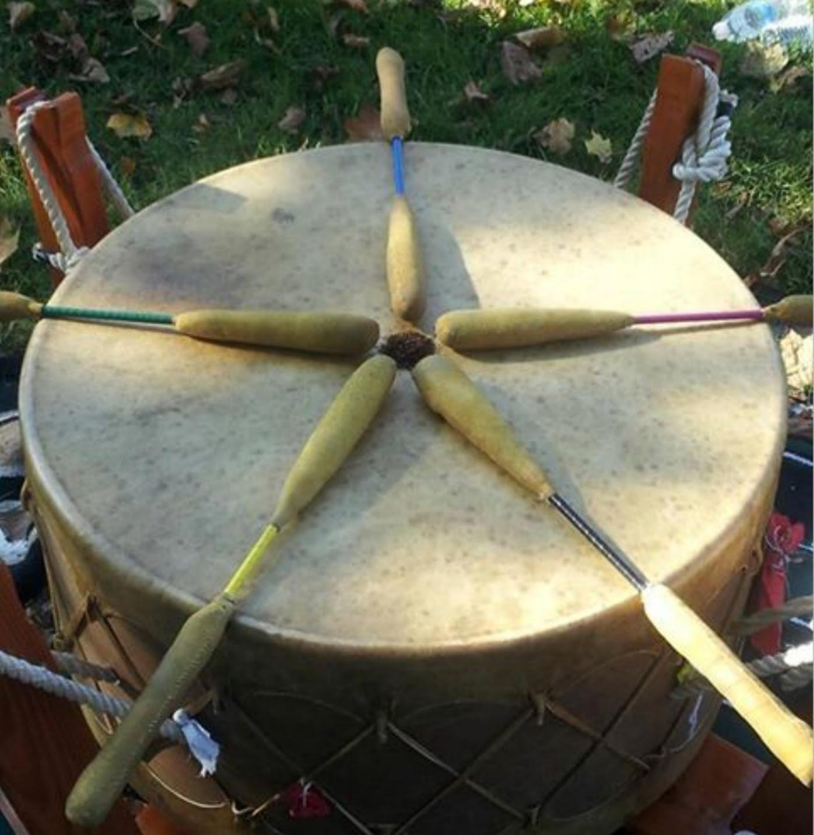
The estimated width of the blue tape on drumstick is one centimetre.
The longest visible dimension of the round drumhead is sixty-four centimetres.
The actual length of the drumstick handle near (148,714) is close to twenty centimetres.
